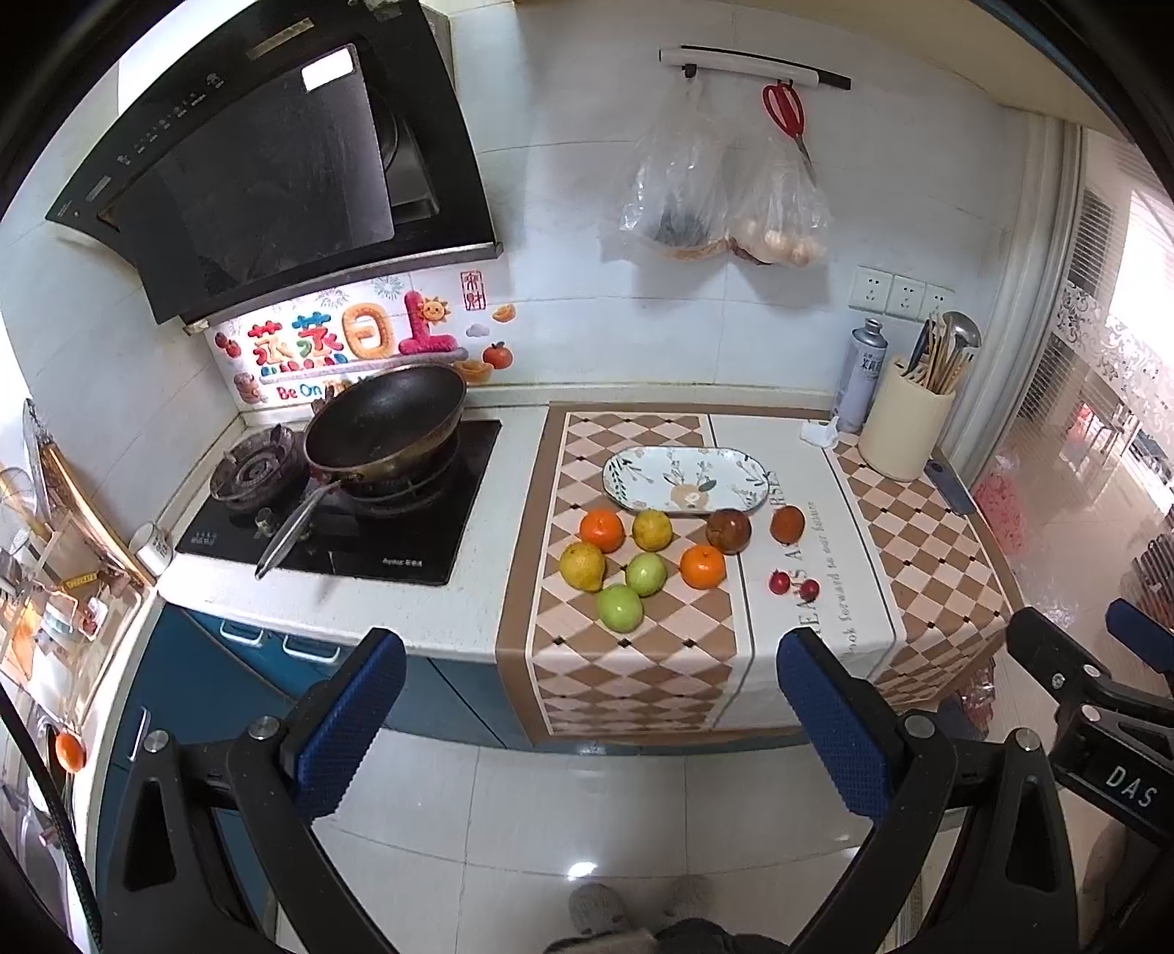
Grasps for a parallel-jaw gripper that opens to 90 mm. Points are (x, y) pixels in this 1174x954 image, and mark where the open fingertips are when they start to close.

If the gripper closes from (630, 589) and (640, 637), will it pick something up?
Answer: No

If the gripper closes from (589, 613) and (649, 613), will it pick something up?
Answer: Yes

